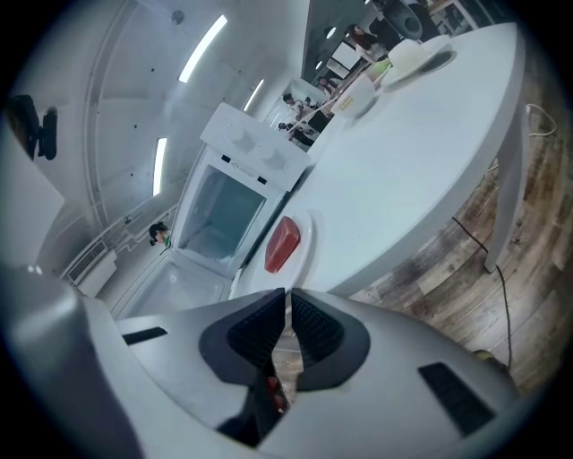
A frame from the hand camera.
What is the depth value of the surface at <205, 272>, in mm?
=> The surface at <205, 272> sits about 358 mm away.
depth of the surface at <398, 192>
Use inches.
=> Maybe 3 in.
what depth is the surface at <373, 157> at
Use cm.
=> I'd estimate 12 cm.
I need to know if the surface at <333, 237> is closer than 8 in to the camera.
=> Yes
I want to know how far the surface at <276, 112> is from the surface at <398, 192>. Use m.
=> It comes to 6.09 m.
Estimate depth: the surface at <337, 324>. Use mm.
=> Approximately 59 mm.
